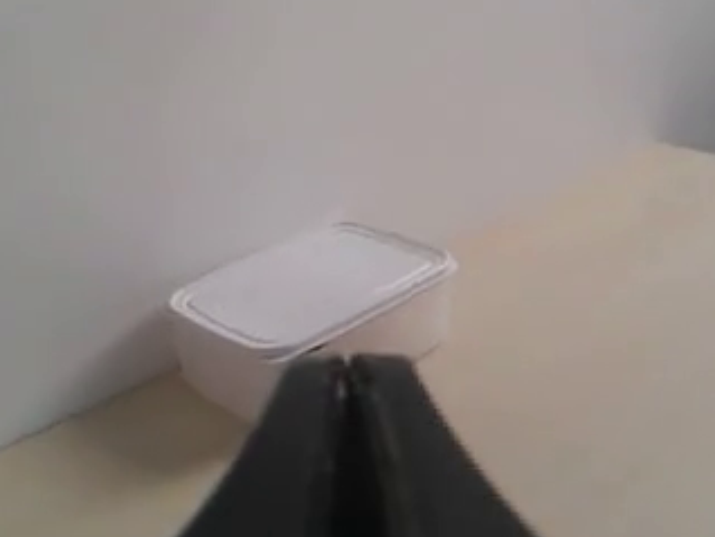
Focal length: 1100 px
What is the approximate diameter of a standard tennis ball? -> About 6.7 centimetres
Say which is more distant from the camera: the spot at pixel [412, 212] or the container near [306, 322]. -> The spot at pixel [412, 212].
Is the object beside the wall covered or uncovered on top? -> It is covered, with a lid resting on top.
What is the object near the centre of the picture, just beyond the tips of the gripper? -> It is a white, rectangular container with a lid.
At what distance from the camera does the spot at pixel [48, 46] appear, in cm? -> 65.9cm.
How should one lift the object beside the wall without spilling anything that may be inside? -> One should support it by the sides of its body and keep it level, rather than pulling on the top edge alone.
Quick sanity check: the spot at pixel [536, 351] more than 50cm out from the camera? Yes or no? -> Yes.
